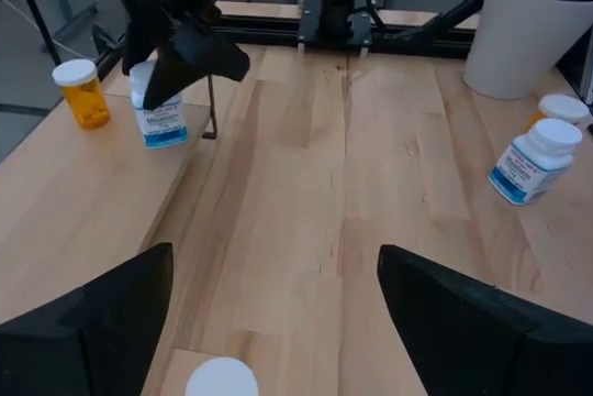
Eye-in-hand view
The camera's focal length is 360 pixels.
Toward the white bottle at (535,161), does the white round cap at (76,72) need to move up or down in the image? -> Down
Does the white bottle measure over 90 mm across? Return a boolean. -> False
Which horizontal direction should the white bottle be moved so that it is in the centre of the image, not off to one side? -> Left
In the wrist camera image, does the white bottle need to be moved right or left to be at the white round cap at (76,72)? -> Left
